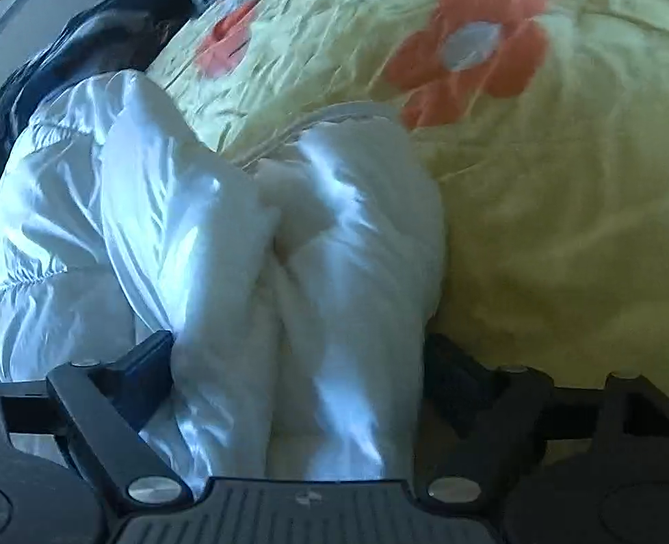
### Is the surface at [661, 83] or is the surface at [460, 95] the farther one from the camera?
the surface at [460, 95]

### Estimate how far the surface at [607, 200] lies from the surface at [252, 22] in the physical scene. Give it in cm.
39.3 centimeters

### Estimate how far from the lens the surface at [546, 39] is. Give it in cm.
18.5 centimeters

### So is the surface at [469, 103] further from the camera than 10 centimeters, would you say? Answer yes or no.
yes

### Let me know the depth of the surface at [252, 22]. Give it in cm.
43.1 centimeters

